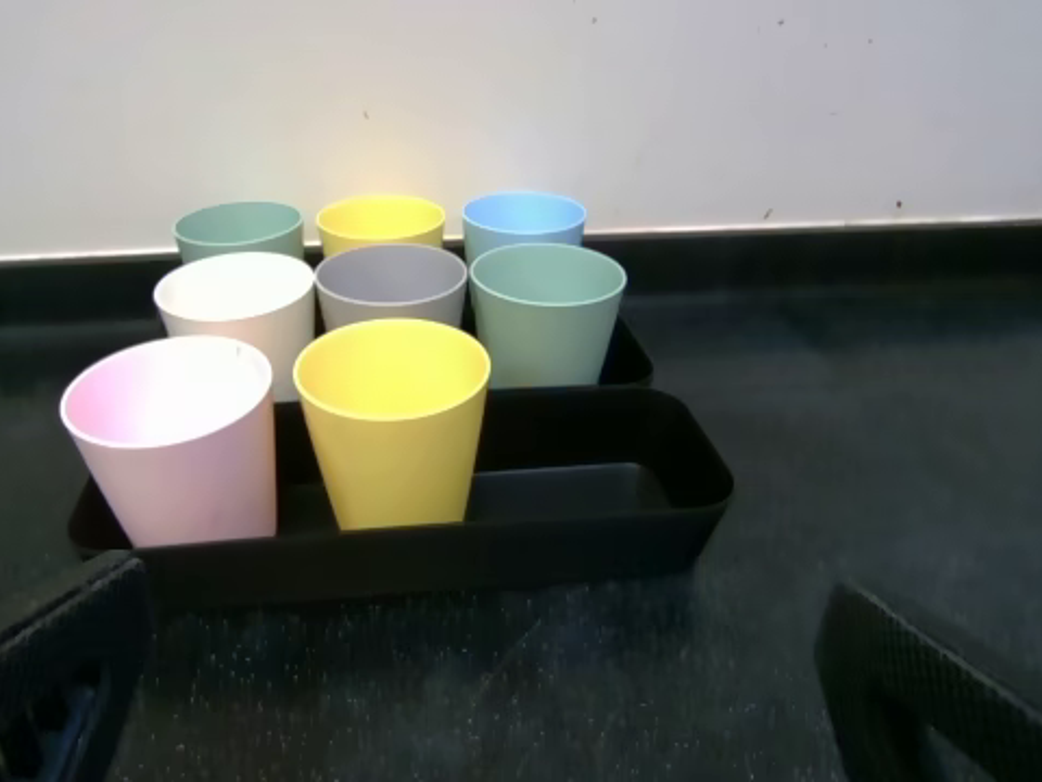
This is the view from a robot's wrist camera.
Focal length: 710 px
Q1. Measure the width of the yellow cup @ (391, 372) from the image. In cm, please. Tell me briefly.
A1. The yellow cup @ (391, 372) has a width of 6.3 cm.

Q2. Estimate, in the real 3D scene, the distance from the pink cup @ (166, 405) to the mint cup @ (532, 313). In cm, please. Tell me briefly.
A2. The pink cup @ (166, 405) and the mint cup @ (532, 313) are 16.2 cm apart.

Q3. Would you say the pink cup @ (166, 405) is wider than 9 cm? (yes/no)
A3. No.

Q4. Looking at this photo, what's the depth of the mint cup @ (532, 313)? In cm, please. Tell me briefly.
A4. The z-distance from the camera to the mint cup @ (532, 313) is 31.8 cm.

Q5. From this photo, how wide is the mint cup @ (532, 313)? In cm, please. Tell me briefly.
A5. The physical width of the mint cup @ (532, 313) comes out to 6.6 cm.

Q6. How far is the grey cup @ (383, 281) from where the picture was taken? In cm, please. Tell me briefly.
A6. In this image, the depth of the grey cup @ (383, 281) is roughly 38.2 cm.

